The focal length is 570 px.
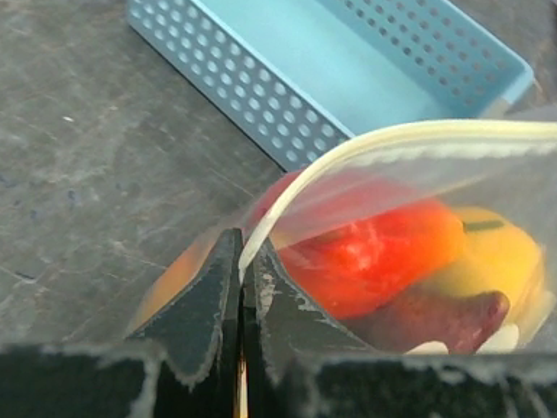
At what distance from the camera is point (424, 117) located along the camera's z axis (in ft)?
1.712

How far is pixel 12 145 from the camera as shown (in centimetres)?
37.6

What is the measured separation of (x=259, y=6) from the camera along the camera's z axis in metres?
0.533

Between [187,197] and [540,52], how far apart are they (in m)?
0.478

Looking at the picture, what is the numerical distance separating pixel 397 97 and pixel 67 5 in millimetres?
305

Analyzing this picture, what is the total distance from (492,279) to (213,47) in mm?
262

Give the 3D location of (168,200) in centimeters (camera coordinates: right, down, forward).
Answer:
(-7.7, -0.6, 39.4)

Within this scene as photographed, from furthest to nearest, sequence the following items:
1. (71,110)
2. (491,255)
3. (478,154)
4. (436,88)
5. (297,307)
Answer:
1. (436,88)
2. (71,110)
3. (491,255)
4. (478,154)
5. (297,307)

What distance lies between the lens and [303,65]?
1.663ft

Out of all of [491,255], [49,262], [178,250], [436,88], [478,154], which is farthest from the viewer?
[436,88]

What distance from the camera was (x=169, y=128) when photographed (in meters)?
0.426

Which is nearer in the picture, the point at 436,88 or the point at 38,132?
the point at 38,132

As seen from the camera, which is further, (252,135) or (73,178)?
(252,135)

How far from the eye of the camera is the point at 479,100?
0.502 meters

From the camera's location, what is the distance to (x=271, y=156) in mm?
433

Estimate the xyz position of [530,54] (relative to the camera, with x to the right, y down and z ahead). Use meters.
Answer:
(0.287, -0.177, 0.643)

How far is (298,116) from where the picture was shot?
0.381 metres

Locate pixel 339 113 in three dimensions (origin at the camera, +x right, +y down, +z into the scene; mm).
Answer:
(52, -83, 489)

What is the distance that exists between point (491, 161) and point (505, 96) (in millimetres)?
290

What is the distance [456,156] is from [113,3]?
0.400 m

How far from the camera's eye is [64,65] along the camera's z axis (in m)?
0.426

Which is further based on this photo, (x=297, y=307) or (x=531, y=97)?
(x=531, y=97)

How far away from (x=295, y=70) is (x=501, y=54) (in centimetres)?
17.5
